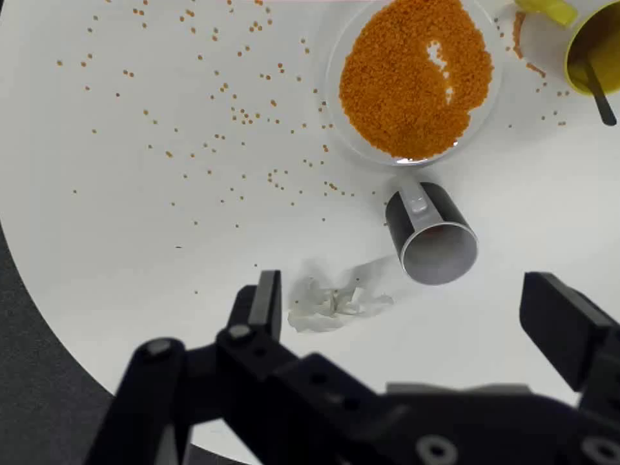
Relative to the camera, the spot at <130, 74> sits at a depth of 46.3 centimetres.
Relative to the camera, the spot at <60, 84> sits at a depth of 46.5 centimetres.
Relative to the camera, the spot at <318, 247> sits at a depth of 59.7 centimetres.
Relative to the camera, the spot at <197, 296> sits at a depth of 63.3 centimetres.
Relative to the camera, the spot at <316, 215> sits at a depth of 56.8 centimetres.
